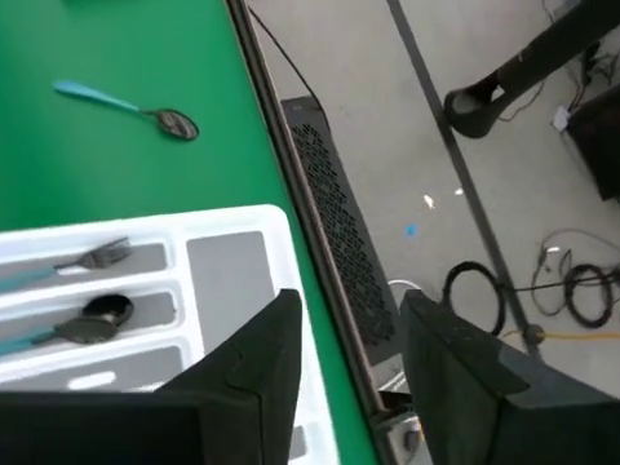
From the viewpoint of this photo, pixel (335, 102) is 67.2 in away.
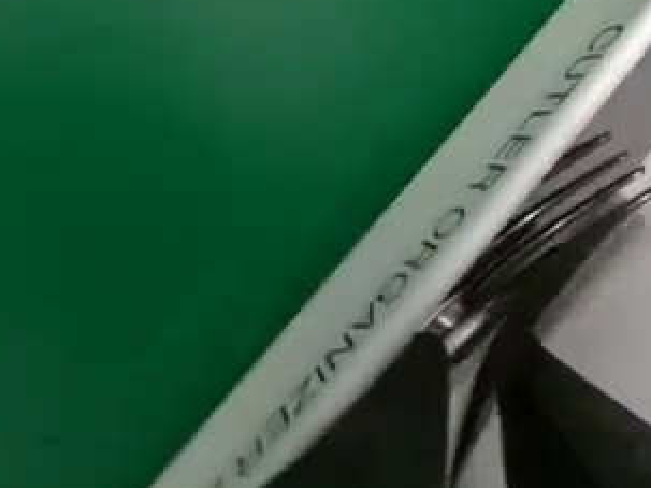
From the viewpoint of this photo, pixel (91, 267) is 4.8 in away.
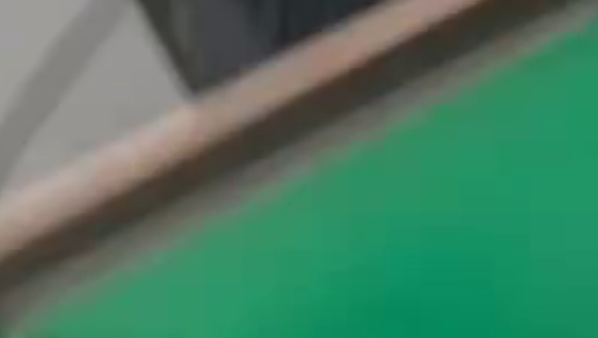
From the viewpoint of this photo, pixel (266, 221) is 11.1 in away.
